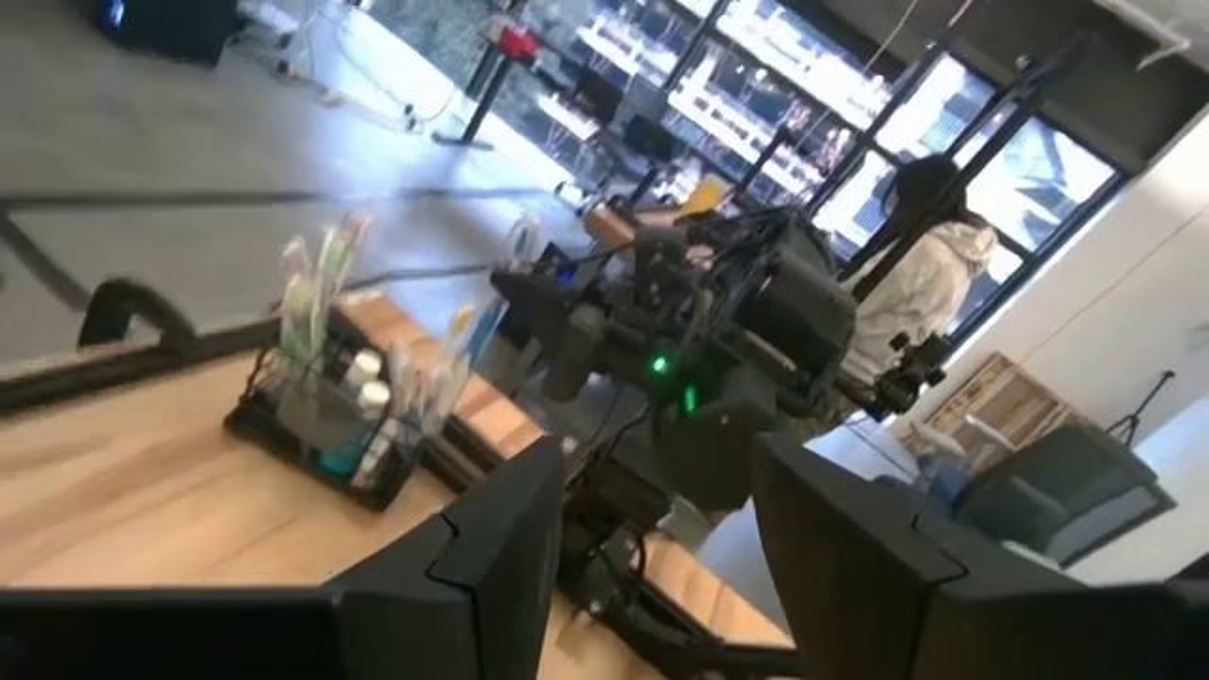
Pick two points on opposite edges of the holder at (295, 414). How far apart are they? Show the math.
Actual span ≈ 15.4 cm
Edge pixels: (256, 355), (426, 450)
Span in the image = √((426 − 256)² + (450 − 355)²) = 195 px
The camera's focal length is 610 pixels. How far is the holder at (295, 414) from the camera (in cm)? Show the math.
Depth = focal length × actual span / span in the image = 610 × 15.4 / 195 = 48.2 cm
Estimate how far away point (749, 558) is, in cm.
244.3
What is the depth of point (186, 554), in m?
0.416
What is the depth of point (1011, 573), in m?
0.060
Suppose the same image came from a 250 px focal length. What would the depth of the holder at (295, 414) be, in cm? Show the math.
Depth = focal length × actual span / span in the image = 250 × 15.4 / 195 = 19.7 cm
